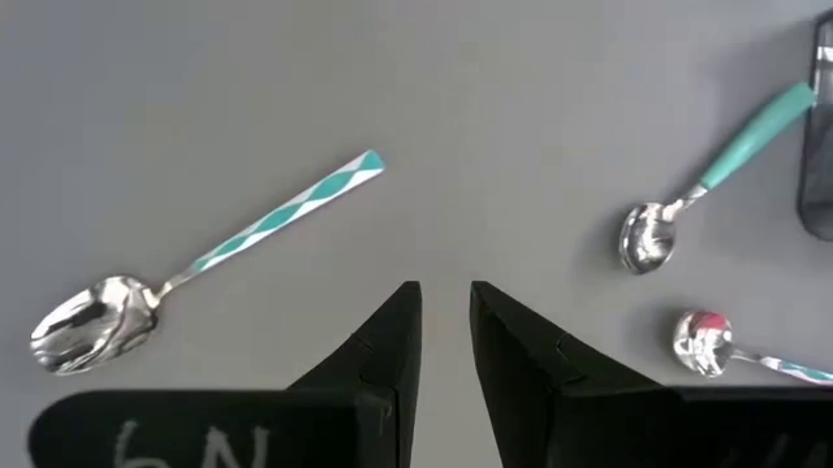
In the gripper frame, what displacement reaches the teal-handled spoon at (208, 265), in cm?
left: 12.5, down: 4.5, forward: 11.6
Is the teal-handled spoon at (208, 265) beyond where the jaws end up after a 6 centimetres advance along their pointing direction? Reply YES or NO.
YES
